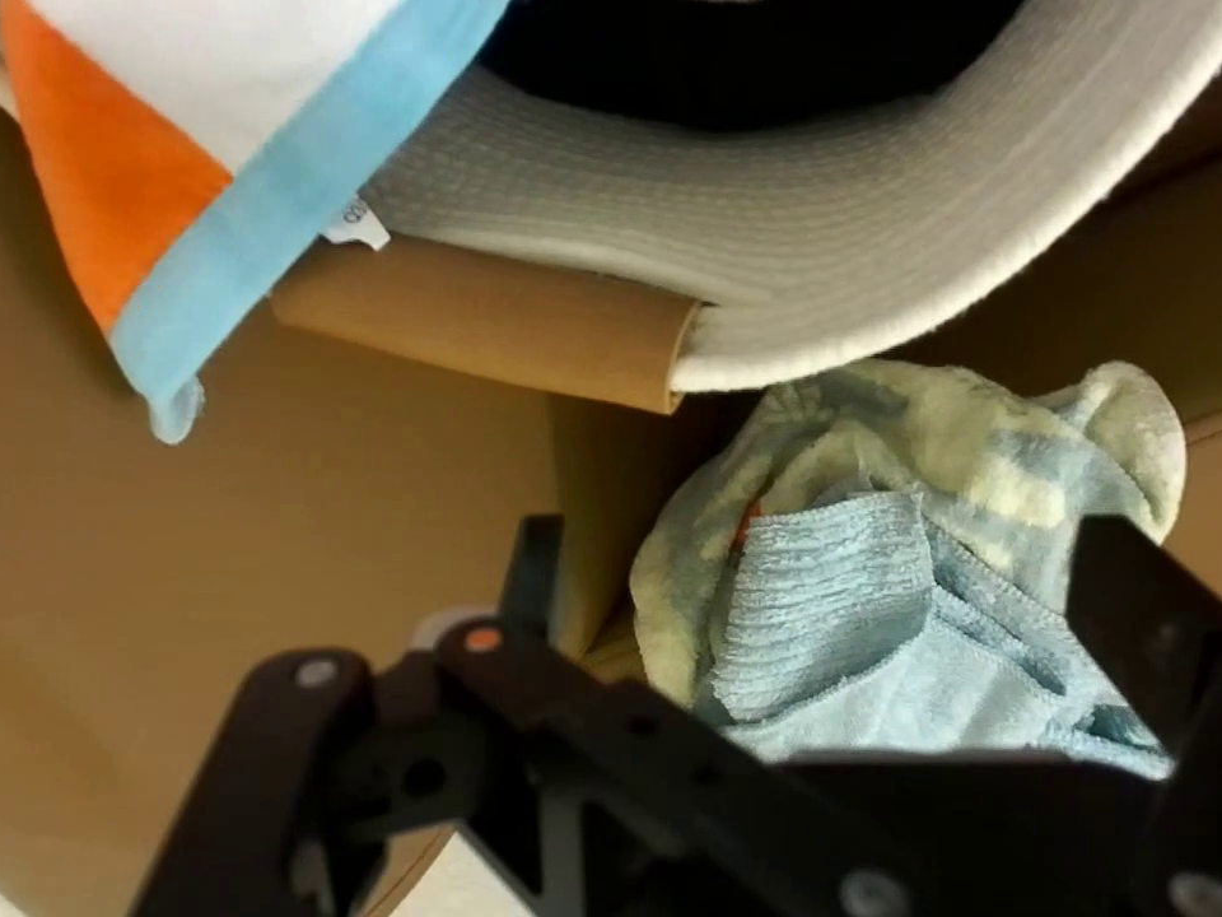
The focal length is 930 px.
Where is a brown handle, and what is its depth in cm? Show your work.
Pixel: (495, 320)
Opposite edges: (288, 275), (677, 355)
Span in the image = √((677 - 288)² + (355 - 275)²) = 397 px
True span ≈ 11.1 cm
Depth = focal length × true span / span in the image = 930 × 11.1 / 397 = 26.0 cm
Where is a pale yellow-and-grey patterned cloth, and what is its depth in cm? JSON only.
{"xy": [951, 445], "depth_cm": 34.3}
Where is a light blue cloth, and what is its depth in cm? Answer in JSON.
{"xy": [852, 625], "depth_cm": 35.1}
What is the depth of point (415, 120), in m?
0.268
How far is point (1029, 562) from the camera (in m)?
0.341
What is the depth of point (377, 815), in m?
0.113
